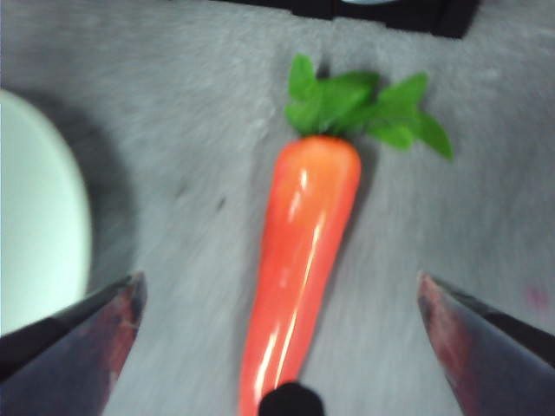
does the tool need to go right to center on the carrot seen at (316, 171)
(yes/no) yes
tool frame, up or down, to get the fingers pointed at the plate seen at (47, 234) down
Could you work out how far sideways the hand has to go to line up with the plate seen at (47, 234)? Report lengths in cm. left 13cm
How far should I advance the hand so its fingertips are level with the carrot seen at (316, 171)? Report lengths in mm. approximately 48mm
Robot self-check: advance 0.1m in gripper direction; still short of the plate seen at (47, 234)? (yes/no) no
